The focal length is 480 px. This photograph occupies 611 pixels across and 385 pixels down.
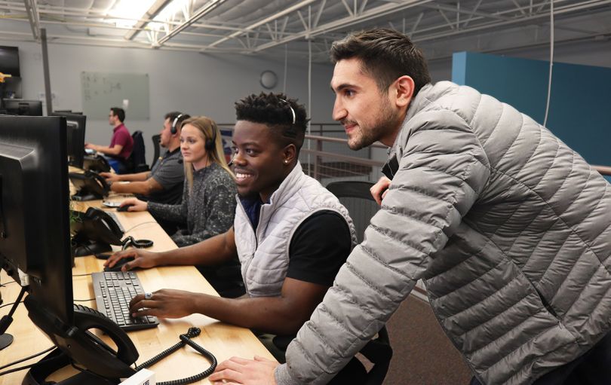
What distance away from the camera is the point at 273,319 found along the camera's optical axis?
1.28 m

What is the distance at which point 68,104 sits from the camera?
30.7ft

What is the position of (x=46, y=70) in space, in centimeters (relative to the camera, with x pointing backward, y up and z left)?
(-394, 100, 213)

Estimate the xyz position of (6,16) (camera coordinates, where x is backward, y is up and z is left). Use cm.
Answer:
(-728, 267, 453)

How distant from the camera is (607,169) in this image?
1669 millimetres

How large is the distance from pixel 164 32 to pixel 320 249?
355 inches

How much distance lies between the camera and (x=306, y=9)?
828cm

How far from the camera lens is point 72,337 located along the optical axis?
900 millimetres

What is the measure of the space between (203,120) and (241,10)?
5687mm

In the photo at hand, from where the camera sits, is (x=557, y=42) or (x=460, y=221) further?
(x=557, y=42)

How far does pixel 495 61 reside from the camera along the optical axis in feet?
17.3

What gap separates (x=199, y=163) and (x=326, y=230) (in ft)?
5.21

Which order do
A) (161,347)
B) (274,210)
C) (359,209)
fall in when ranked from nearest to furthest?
(161,347) < (274,210) < (359,209)

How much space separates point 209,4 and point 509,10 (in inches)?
181

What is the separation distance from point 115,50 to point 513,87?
7627 mm

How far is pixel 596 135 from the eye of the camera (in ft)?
22.1

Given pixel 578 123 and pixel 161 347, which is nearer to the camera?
pixel 161 347

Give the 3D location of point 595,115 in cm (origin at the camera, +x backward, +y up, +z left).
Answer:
(-661, 106, -399)

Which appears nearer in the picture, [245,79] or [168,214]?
[168,214]

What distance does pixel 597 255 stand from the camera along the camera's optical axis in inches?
39.8

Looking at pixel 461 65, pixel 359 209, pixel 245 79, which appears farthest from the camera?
pixel 245 79

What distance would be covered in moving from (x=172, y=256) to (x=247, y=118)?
25.1 inches

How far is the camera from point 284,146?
151 cm
